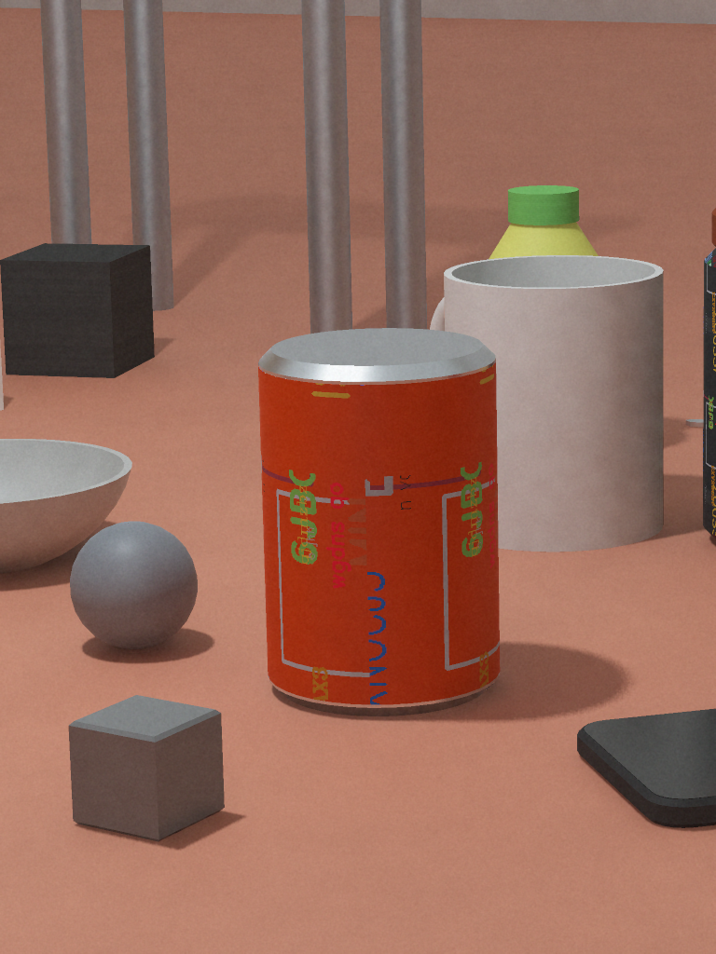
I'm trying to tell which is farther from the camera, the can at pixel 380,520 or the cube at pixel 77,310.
The cube

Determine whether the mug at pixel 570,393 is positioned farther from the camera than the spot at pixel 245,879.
Yes

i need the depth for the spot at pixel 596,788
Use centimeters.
81 cm

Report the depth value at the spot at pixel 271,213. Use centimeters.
203 cm

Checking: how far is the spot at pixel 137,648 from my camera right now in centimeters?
95 cm

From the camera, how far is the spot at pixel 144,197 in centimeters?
162 cm

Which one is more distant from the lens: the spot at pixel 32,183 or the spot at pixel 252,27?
The spot at pixel 252,27

